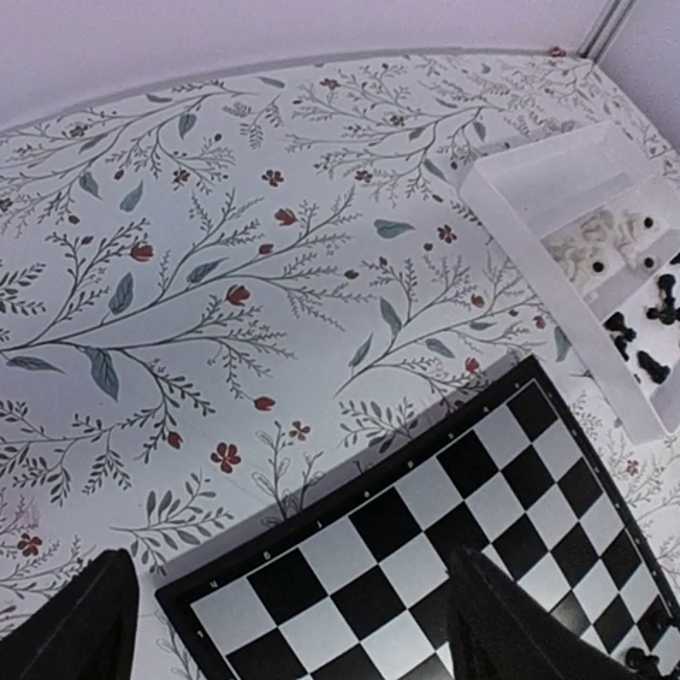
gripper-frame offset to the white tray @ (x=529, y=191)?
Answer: right: 0.217m / up: 0.035m / forward: 0.350m
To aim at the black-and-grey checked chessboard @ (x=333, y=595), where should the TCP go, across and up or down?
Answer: right: 0.022m / down: 0.134m
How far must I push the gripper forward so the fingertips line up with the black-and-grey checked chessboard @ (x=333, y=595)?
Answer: roughly 0.083m
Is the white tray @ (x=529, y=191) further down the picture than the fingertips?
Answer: no
